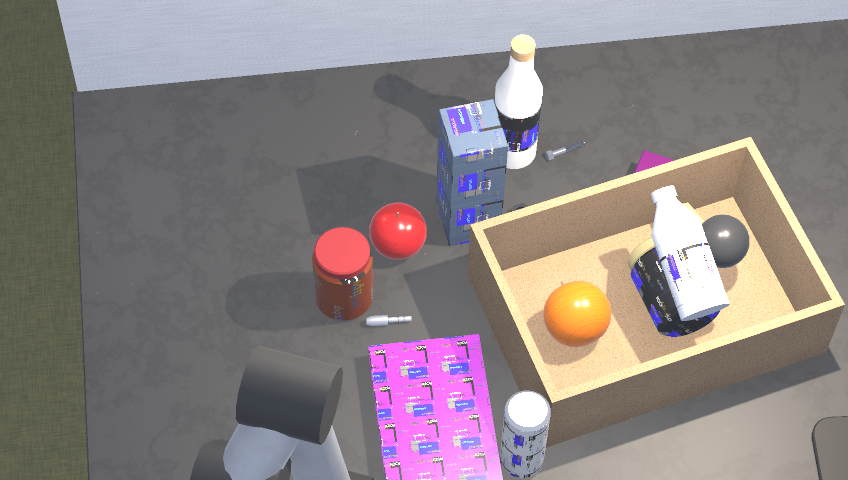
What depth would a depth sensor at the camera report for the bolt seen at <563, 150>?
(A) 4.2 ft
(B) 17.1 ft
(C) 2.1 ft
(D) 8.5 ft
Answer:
D
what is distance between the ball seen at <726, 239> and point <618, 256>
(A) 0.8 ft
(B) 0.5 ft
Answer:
B
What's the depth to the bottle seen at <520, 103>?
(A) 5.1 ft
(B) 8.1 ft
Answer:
B
